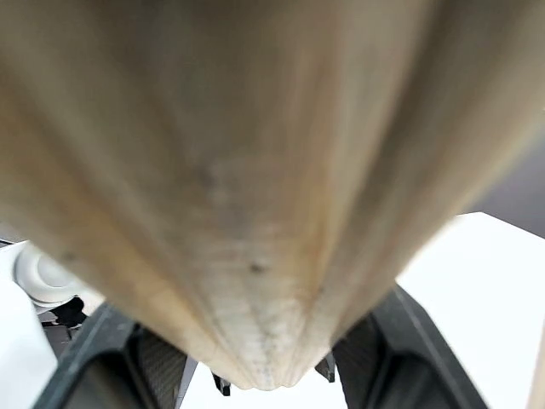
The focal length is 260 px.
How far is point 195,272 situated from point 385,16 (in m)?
0.058

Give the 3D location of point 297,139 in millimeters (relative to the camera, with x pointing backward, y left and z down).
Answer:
(-47, -6, -15)

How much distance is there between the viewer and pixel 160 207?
0.168ft

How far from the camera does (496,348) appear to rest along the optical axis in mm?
376

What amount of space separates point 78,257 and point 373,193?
2.30 inches

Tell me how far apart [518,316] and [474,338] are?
0.096 metres

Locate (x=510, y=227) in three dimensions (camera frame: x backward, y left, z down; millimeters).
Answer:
(-694, -661, 22)

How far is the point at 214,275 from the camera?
0.052 m

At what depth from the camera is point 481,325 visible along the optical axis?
42.0cm

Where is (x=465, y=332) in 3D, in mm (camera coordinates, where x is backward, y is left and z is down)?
(-415, -322, 183)

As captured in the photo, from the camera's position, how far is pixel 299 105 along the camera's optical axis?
46mm

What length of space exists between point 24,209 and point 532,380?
0.517 metres

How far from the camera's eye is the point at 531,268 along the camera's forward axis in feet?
1.706

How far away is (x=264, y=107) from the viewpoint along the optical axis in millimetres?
46

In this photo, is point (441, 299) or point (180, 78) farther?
point (441, 299)

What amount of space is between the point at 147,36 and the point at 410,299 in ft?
0.252

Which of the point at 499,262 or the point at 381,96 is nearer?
the point at 381,96

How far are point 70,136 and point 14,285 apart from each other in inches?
9.67

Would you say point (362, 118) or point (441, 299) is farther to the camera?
point (441, 299)

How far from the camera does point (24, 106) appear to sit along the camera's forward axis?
0.051 metres

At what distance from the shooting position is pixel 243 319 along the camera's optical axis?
5.5cm
